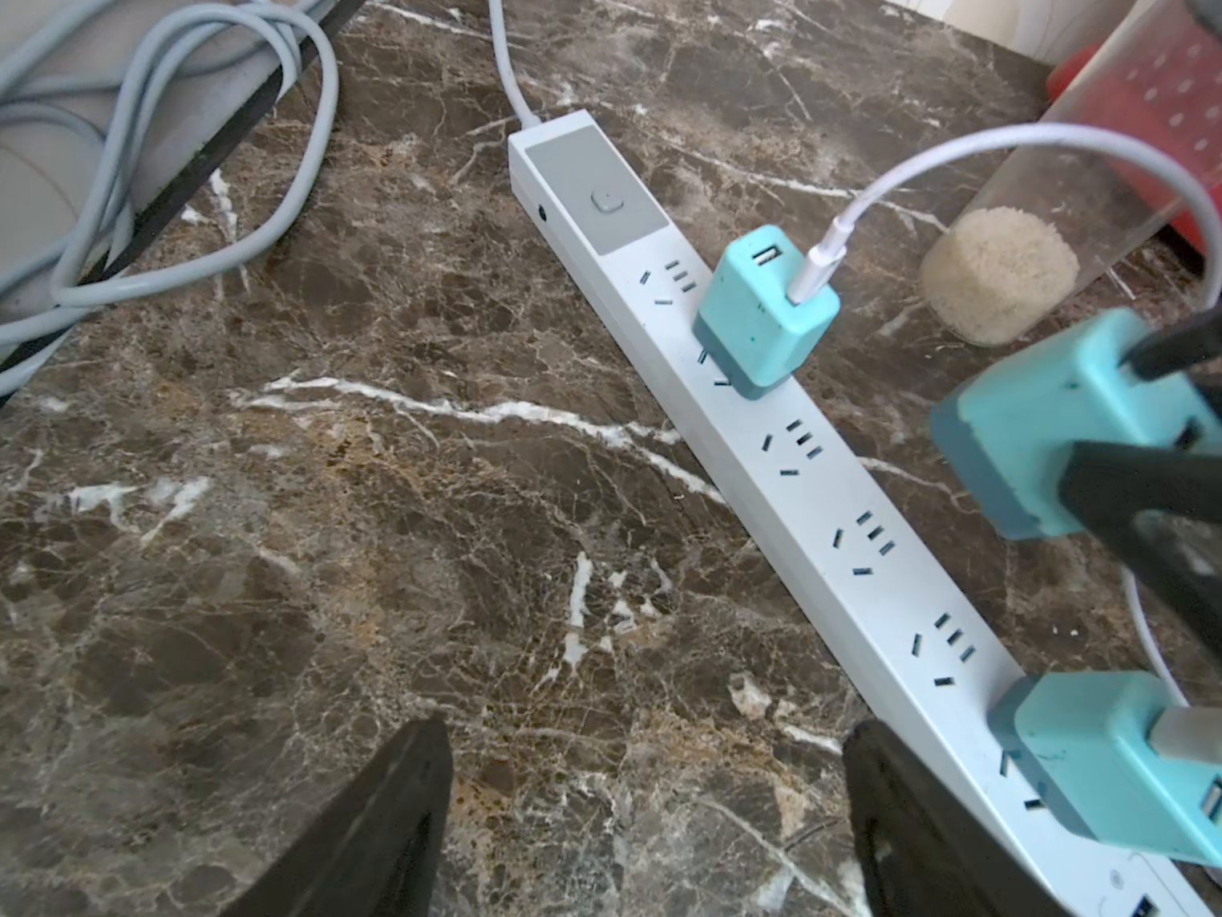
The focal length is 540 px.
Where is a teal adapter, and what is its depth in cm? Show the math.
Location: (1073, 724)
Endpoints: (1107, 842), (1146, 672)
Span in the image = √((1146 - 1107)² + (842 - 672)²) = 174 px
Real span ≈ 4.9 cm
Depth = focal length × real span / span in the image = 540 × 4.9 / 174 = 15.2 cm
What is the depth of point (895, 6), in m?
0.402
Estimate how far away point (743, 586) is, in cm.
21.6
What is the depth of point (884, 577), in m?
0.194
